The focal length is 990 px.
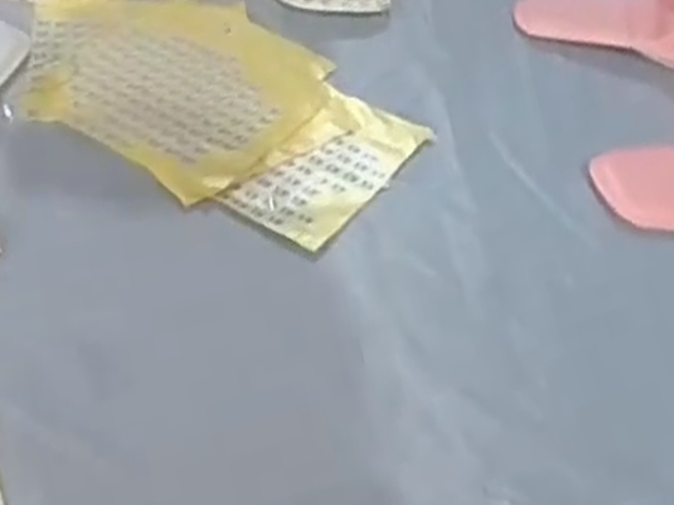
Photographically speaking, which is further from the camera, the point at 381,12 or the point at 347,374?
the point at 381,12

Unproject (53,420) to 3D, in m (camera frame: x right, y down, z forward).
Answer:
(-0.153, 0.090, 0.527)

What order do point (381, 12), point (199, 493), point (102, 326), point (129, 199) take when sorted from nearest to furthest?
point (199, 493), point (102, 326), point (129, 199), point (381, 12)

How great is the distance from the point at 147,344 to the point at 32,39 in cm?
30.0

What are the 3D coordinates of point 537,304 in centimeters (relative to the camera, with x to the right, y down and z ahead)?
(12.1, 3.1, 61.2)

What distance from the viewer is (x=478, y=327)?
59.2 cm

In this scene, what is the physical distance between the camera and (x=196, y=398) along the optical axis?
0.55 meters

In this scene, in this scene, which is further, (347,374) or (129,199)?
(129,199)

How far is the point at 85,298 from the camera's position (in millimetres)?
582

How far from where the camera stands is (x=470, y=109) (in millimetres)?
747

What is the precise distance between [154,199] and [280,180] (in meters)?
0.08

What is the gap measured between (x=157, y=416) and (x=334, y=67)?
1.097 feet

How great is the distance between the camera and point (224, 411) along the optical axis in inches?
21.54

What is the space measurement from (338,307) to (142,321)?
0.12m

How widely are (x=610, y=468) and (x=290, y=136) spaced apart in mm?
303

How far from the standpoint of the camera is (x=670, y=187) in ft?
2.29

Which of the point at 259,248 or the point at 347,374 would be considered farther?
the point at 259,248

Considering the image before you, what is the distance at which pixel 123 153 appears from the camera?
2.147 ft

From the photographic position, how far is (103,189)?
2.076 ft

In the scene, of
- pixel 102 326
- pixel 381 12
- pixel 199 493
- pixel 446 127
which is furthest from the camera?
pixel 381 12

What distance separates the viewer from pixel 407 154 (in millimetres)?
694

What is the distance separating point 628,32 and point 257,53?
0.30 meters

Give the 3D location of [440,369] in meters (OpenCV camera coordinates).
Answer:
(0.057, 0.065, 0.562)
